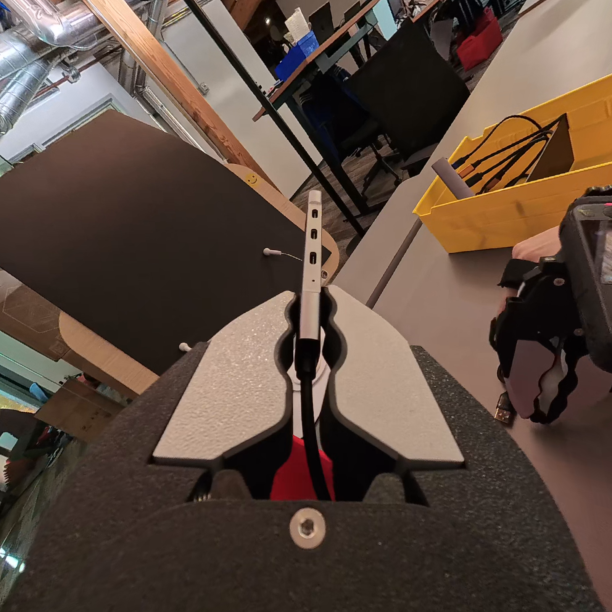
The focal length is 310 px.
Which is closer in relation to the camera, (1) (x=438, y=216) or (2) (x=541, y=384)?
(2) (x=541, y=384)

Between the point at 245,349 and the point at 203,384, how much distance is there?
17 millimetres

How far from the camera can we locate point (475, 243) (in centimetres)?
47.3

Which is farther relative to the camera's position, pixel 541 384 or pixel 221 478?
pixel 541 384

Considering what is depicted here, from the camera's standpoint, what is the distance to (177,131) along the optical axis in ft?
14.243

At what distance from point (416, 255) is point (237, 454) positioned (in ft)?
1.928

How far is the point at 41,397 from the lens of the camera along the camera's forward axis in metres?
4.472

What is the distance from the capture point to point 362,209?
2804mm

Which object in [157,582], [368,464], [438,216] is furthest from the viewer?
[438,216]

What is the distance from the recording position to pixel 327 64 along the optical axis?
2.188 metres

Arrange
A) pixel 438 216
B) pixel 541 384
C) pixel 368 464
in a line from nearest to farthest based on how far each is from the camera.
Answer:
pixel 368 464
pixel 541 384
pixel 438 216

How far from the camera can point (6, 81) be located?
2.642m

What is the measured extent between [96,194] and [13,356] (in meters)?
6.115

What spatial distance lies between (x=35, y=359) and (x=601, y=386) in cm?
630.3

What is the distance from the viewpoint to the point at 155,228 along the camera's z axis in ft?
1.385

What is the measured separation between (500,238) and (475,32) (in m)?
5.146

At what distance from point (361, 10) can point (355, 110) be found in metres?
0.709

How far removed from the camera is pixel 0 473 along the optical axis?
4.345 metres

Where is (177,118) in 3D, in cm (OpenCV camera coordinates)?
(-178.9, -261.9, 441.4)

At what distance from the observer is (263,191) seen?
0.479 meters

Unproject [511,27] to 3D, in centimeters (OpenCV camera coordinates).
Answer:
(261.4, -353.2, 393.5)

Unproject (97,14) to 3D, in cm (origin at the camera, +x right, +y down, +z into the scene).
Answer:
(-157.3, -219.5, 240.5)

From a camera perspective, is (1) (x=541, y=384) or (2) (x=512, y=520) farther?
(1) (x=541, y=384)
